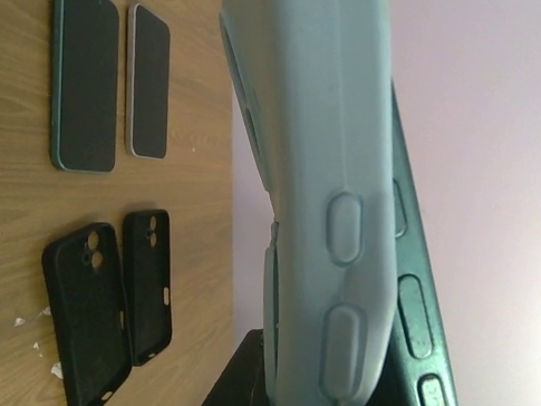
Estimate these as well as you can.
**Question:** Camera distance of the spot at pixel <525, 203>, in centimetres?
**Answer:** approximately 68.8 cm

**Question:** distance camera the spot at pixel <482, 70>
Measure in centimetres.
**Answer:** approximately 69.0 cm

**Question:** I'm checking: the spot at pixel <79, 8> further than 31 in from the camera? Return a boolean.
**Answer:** false

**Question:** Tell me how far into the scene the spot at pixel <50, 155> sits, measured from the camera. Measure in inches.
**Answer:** approximately 12.7 in

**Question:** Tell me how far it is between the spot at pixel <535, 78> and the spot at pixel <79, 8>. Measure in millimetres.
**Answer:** approximately 662 mm

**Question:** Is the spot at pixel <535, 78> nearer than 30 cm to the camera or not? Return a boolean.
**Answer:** false

